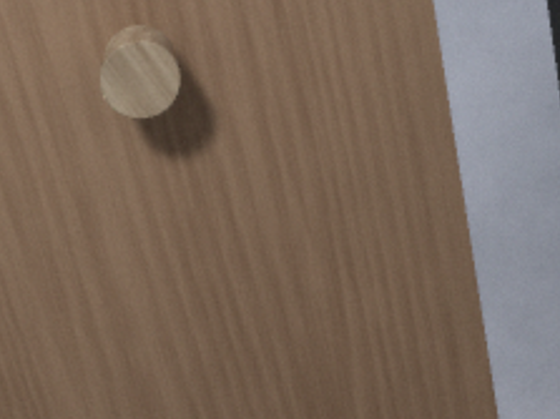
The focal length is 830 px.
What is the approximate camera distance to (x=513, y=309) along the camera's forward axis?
0.348m

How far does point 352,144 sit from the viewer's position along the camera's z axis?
309mm

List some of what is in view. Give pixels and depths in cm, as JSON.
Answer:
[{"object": "cylinder", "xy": [139, 74], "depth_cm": 25.7}]

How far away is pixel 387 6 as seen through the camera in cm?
29.0

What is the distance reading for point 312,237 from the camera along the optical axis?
1.053ft

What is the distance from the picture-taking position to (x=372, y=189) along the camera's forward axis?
0.317 metres

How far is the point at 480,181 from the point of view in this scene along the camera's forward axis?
324 millimetres
